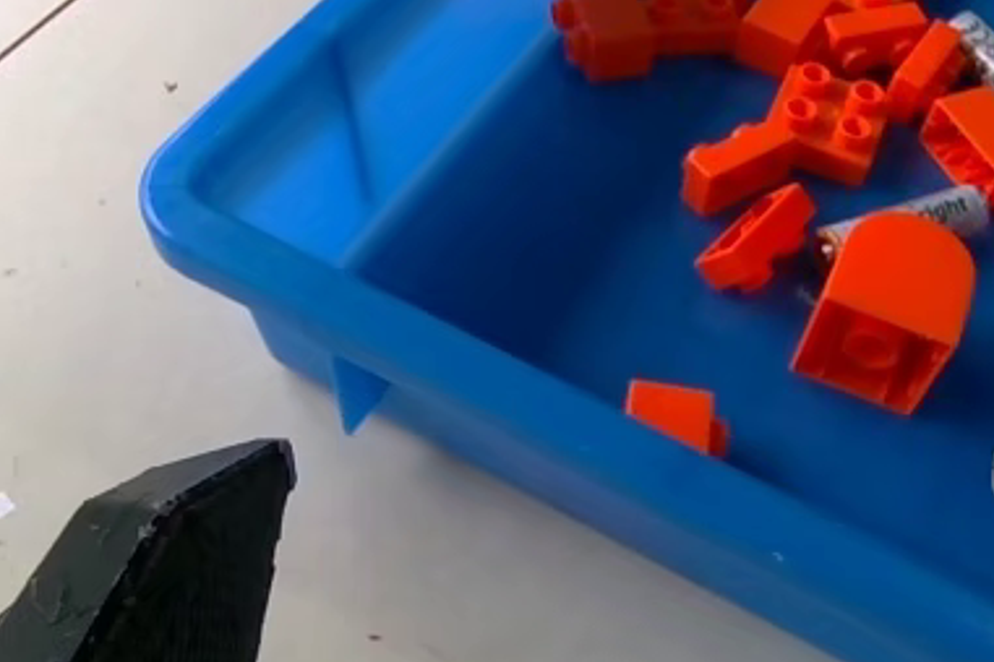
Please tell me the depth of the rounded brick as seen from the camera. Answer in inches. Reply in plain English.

Approximately 9.0 inches.

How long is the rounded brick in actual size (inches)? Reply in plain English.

Roughly 1.7 inches.

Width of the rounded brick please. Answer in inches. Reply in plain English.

The rounded brick: about 1.2 inches.

